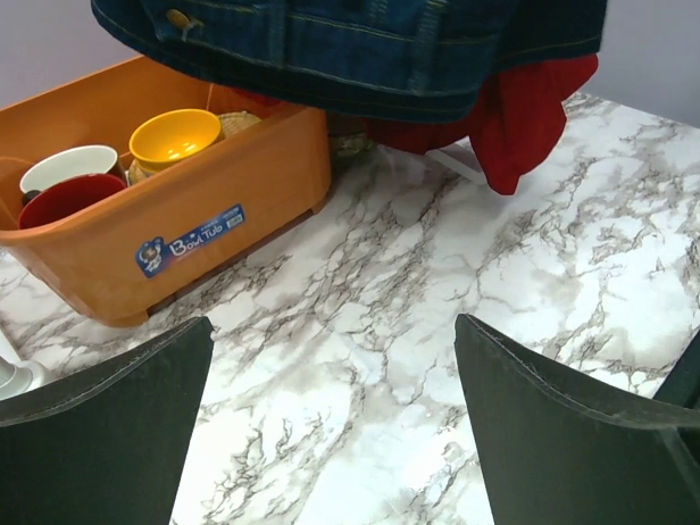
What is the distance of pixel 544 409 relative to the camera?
3.10 inches

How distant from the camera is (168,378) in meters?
0.115

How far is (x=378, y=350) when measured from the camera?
44.4 cm

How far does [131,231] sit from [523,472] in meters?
0.399

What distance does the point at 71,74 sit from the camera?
23.18 inches

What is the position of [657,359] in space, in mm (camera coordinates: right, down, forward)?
(285, 90, 408)

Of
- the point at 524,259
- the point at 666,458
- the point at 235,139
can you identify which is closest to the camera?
the point at 666,458

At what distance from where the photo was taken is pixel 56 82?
1.911 feet

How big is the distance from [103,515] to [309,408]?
0.336 metres

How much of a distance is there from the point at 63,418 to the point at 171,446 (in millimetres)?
48

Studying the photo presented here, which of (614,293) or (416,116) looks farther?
(614,293)

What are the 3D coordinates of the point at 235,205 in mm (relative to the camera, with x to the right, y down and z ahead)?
(-121, -61, 472)

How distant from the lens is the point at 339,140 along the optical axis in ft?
1.969

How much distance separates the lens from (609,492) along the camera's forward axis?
0.061m

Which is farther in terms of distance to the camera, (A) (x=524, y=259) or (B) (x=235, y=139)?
(A) (x=524, y=259)

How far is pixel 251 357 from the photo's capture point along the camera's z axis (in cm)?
45.3

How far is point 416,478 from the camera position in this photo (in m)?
0.360

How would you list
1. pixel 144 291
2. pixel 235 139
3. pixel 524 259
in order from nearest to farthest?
pixel 235 139, pixel 144 291, pixel 524 259

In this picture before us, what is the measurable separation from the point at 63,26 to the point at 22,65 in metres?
0.070

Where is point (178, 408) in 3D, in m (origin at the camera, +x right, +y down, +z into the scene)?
(-0.047, 0.040, 0.122)

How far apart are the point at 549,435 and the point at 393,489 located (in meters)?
0.318

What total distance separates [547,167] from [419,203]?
0.188 metres

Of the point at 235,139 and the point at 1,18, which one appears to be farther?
the point at 1,18
